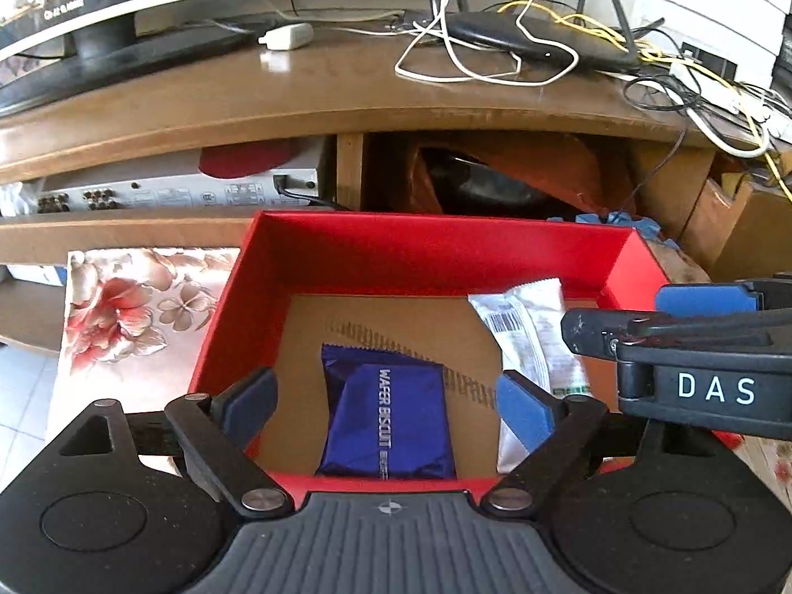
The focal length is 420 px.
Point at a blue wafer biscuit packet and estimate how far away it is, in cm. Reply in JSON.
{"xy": [387, 408], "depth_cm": 23.2}
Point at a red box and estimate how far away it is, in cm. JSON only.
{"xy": [623, 259], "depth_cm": 29.1}
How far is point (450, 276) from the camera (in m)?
0.309
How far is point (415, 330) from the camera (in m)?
0.293
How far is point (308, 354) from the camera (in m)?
0.275
